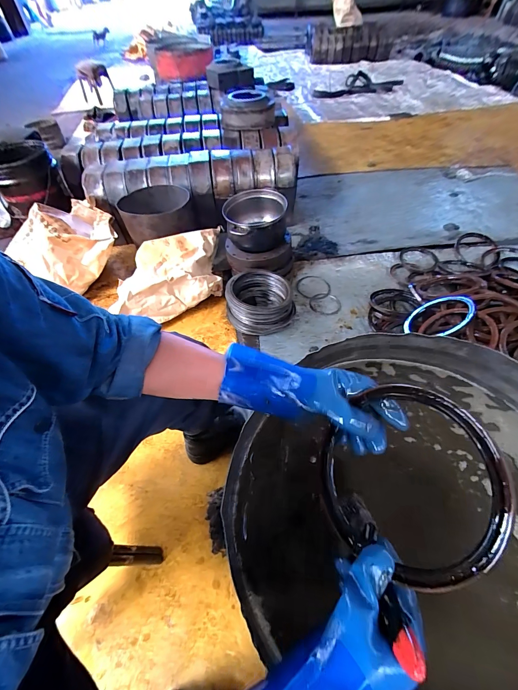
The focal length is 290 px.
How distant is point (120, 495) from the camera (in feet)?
2.44

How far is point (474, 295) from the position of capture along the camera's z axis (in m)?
0.94

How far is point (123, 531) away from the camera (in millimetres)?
686

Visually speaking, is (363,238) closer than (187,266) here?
No

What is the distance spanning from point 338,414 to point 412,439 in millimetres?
250

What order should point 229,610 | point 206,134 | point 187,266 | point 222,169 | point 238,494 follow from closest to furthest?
point 238,494
point 229,610
point 187,266
point 222,169
point 206,134

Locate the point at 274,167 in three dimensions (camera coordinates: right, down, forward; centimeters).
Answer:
(6.6, -79.9, 136.3)

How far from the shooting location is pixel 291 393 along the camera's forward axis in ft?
1.20

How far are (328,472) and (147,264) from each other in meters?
0.96

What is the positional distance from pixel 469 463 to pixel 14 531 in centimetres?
59.6

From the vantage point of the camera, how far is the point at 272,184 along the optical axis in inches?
55.56

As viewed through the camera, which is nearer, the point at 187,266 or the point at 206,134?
the point at 187,266

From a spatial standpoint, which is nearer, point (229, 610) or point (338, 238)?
point (229, 610)

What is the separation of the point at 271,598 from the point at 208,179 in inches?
59.73

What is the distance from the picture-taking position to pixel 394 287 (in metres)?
1.14

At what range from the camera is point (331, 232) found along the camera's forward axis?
1.49 metres

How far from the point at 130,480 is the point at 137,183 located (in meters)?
1.26

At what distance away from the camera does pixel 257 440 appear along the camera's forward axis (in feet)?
1.67

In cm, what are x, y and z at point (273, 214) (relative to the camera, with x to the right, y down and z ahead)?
(5.4, -49.2, 113.6)

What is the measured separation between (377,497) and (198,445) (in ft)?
1.46

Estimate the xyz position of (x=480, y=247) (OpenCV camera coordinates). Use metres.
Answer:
(0.970, -0.420, 1.306)

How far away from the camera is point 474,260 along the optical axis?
1282 mm

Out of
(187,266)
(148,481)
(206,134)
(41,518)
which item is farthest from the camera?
(206,134)
